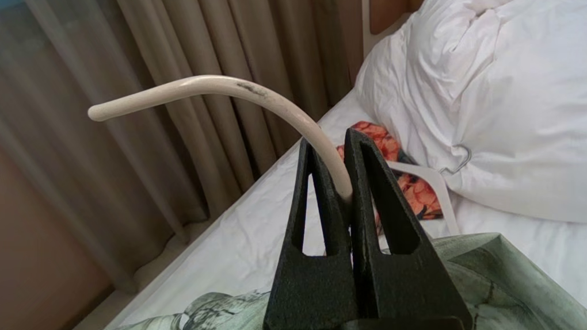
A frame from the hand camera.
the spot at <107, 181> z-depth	1.7 metres
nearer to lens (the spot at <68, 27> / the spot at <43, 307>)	the spot at <68, 27>
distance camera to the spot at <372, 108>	1.3 metres
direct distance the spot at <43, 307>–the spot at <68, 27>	1.1 metres
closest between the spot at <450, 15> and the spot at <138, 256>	the spot at <450, 15>
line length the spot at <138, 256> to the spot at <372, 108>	1.3 metres
